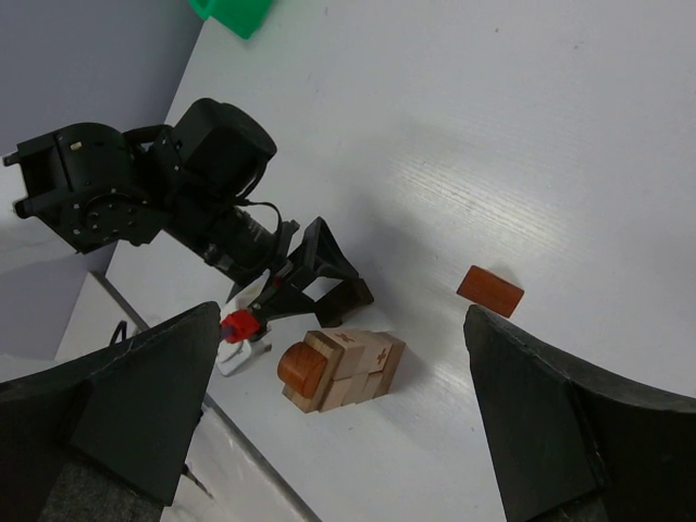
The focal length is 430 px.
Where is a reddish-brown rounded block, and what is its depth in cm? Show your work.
Location: (302, 364)
Endpoints: (290, 386), (316, 351)
Size in the image = sqrt((316 - 290)^2 + (386 - 351)^2) = 44 px
Actual size ≈ 3.3 cm
Depth = focal length * actual size / size in the image = 430 * 3.3 / 44 = 32.2 cm
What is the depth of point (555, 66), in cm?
39.5
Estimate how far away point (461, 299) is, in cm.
41.8
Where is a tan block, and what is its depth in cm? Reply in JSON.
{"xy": [337, 392], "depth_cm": 35.7}
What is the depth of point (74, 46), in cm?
61.6
